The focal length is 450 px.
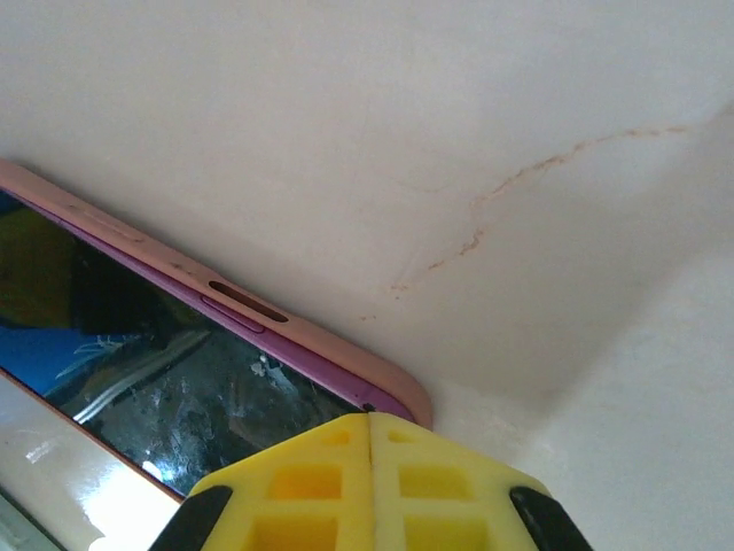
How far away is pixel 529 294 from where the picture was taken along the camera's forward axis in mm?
91

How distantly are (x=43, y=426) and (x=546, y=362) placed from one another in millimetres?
182

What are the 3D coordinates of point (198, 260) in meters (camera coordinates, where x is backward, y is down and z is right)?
(-0.118, -0.004, -0.044)

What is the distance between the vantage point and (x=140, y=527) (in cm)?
16.8

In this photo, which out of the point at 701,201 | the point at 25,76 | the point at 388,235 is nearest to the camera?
the point at 701,201

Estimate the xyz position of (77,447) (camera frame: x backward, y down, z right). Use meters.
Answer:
(-0.166, 0.064, -0.107)

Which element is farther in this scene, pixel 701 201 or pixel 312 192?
pixel 312 192

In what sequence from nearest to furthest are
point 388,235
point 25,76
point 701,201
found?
point 701,201 < point 388,235 < point 25,76

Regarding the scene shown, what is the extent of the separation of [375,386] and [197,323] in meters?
0.05

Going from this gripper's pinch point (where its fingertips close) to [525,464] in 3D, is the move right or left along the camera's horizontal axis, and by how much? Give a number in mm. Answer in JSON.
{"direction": "right", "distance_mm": 36}

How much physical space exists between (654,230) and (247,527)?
0.266ft

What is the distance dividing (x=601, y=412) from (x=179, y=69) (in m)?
0.12

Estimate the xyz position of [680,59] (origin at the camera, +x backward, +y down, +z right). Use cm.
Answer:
(-7.1, -3.5, 5.1)

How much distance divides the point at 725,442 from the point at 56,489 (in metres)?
0.22

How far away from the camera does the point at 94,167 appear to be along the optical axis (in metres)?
0.12

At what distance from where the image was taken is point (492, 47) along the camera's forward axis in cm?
8.0

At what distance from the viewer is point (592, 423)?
95 millimetres

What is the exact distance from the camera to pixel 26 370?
0.14m

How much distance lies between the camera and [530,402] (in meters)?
0.10

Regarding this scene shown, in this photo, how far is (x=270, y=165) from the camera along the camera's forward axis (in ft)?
0.34

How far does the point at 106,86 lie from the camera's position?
11.2 centimetres

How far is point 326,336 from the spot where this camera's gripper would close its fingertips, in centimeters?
2.4

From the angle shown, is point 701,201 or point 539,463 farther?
point 539,463

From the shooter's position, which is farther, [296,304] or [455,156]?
[296,304]

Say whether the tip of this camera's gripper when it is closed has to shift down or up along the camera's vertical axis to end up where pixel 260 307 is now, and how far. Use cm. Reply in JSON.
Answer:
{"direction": "up", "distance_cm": 2.6}

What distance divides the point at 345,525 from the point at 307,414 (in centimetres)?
5.2

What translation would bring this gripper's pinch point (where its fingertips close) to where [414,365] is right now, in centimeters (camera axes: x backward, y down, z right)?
(-1.2, -1.3, 1.0)
